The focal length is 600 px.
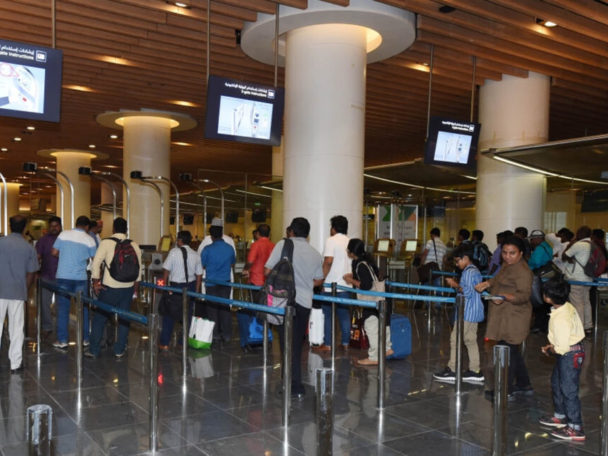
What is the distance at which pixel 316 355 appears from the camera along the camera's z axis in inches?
305

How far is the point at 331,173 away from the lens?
8.60 metres

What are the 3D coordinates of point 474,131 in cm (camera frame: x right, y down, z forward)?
(314, -178, 1112)

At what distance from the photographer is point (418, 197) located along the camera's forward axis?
16.4m

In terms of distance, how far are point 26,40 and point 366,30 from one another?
5.33 meters

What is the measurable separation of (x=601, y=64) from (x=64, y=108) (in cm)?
1184

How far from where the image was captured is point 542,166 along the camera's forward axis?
1163 centimetres

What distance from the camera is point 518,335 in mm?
5728

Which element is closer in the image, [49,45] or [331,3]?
[331,3]

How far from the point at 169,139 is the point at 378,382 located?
12.0 metres

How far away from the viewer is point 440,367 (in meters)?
7.23

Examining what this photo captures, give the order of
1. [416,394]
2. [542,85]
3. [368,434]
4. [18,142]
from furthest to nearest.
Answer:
[18,142] > [542,85] > [416,394] > [368,434]

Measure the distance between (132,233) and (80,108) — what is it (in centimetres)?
350

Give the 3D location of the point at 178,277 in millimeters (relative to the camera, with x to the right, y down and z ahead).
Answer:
(-1732, 684, 8162)

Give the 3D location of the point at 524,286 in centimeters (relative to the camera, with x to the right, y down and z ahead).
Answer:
(209, 55, 574)

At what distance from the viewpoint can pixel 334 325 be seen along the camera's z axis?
7.40m

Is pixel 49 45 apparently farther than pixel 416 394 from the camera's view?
Yes

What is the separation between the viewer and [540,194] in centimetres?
1210

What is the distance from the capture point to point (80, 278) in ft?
25.9

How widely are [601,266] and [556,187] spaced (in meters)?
3.37

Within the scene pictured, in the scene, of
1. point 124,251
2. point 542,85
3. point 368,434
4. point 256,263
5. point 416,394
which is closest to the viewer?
point 368,434

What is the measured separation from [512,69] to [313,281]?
7370mm

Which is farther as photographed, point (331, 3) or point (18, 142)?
point (18, 142)
